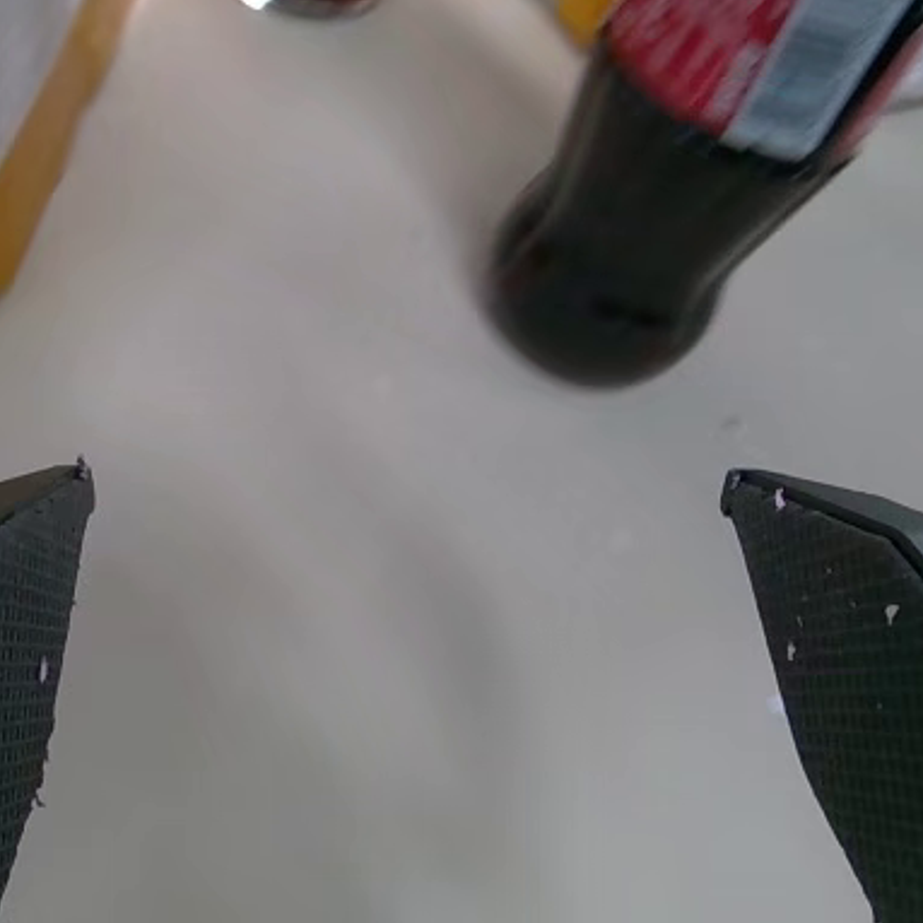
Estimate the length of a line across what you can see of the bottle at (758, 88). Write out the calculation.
Actual size ≈ 5.0 cm
Edge pixels: (621, 0), (854, 150)
Size in pixels = sqrt((854 - 621)^2 + (150 - 0)^2) = 277 px
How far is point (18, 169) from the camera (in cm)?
20.7
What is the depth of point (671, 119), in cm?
17.0
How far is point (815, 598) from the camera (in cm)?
8.6
